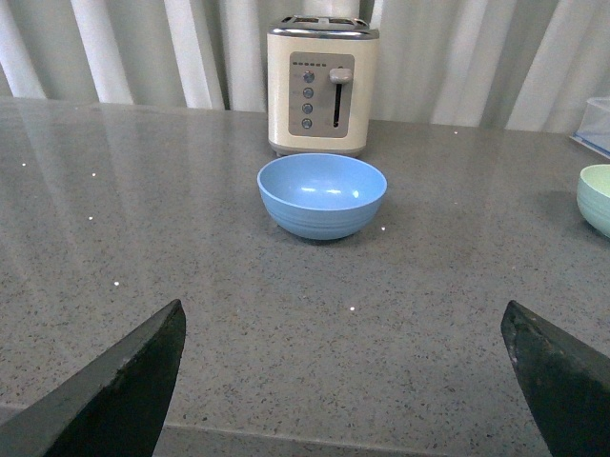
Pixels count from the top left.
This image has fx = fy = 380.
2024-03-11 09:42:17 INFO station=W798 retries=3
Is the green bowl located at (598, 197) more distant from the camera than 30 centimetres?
Yes
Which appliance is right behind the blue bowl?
A cream toaster
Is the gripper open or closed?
The gripper is open.
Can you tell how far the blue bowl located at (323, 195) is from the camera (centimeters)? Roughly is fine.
47 centimetres
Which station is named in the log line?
Station W798
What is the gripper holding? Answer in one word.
Nothing
